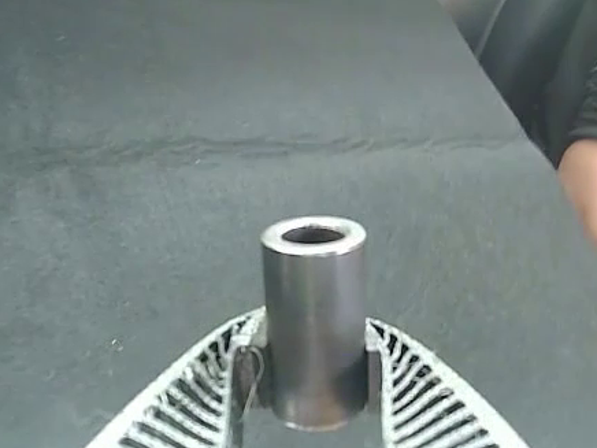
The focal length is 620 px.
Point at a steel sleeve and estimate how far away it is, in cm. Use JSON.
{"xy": [311, 318], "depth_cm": 11.6}
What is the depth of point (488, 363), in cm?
38.2
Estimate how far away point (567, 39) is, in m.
0.808
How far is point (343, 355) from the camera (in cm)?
12.1
